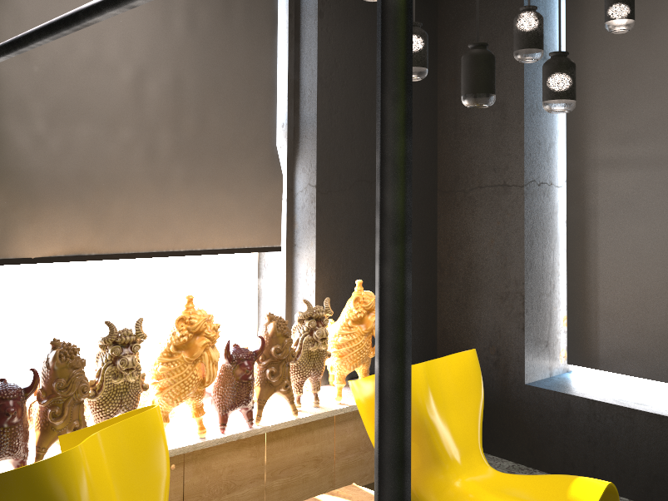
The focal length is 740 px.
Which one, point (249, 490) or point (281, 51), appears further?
point (281, 51)

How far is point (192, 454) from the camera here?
3386 millimetres

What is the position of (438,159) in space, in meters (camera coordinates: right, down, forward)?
(0.72, -0.63, 5.04)

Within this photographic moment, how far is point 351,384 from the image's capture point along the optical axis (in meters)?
3.58

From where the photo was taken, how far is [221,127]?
161 inches

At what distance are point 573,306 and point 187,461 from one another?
2.70 meters

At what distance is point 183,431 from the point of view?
11.5 ft

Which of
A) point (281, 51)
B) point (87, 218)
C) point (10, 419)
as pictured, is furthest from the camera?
point (281, 51)

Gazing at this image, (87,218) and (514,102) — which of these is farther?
(514,102)

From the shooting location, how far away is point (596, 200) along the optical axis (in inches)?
184

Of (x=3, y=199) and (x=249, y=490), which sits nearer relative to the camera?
(x=3, y=199)

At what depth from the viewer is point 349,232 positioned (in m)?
4.52

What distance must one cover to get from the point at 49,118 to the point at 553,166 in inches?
122

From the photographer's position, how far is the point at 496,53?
4.65 meters

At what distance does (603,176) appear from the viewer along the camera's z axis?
4639mm

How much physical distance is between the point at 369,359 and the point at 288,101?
1600 millimetres

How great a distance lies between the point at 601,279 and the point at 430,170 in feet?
4.18

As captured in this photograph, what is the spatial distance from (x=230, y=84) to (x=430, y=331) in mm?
2165

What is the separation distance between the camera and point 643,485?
13.6ft

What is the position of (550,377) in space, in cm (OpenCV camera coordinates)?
(137, 79, 483)

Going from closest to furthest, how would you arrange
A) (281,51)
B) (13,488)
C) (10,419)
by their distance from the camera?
(13,488)
(10,419)
(281,51)

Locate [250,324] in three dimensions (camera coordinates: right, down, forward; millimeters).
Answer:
(-523, 457, 4676)

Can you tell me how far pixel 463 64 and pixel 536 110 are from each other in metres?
2.15
